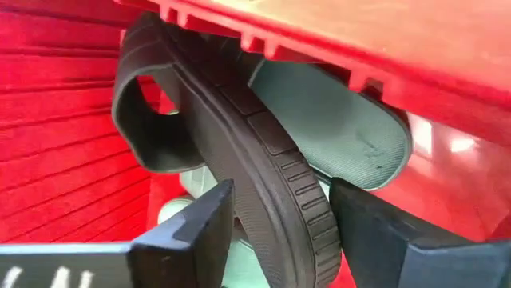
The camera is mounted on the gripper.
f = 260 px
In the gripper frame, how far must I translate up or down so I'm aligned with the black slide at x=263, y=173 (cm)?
Up 1.4 centimeters
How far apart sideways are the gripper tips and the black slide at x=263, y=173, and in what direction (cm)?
Left 1.0 centimeters
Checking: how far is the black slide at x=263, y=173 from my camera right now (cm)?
9.2 centimeters
